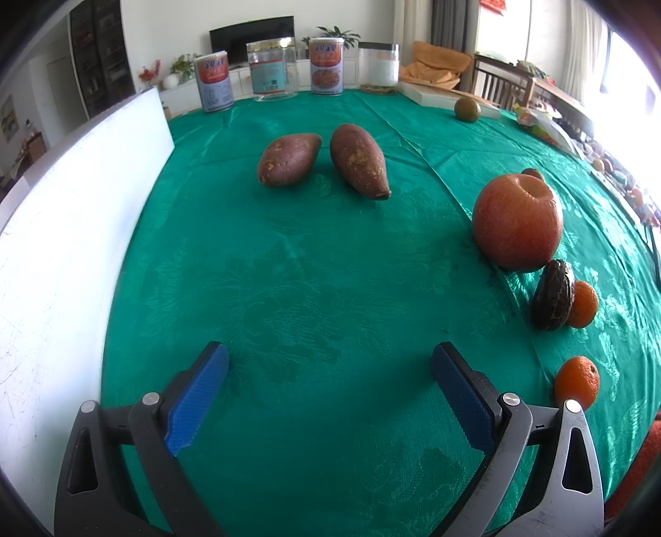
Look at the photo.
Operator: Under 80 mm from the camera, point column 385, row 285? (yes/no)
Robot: No.
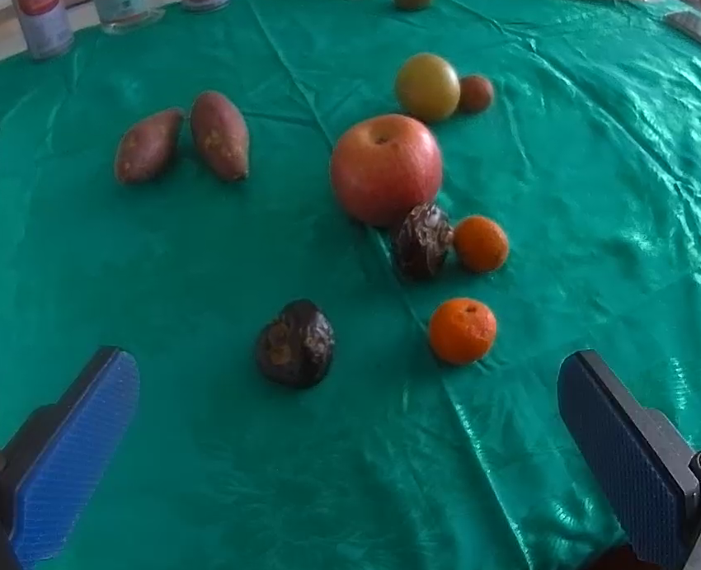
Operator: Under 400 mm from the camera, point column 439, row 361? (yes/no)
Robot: Yes.
